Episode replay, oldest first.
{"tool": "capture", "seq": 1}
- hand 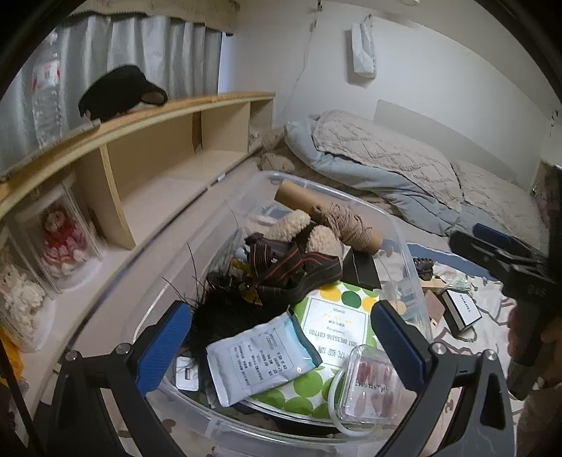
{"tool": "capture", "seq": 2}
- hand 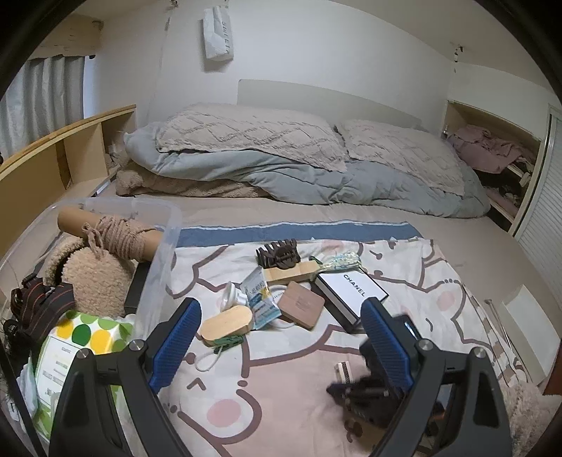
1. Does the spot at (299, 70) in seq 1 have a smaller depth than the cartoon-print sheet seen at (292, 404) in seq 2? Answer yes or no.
no
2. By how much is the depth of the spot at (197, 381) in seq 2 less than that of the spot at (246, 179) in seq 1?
51.8 cm
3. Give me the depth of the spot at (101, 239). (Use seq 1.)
about 40.8 cm
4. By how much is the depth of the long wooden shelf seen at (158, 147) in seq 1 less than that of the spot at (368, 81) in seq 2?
21.2 cm
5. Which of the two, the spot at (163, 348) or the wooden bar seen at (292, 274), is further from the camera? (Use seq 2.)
the wooden bar seen at (292, 274)
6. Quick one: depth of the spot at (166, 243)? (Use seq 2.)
about 20.9 cm
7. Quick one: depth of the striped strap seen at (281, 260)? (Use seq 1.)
about 23.2 cm
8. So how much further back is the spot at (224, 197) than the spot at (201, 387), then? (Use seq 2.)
about 45.5 cm
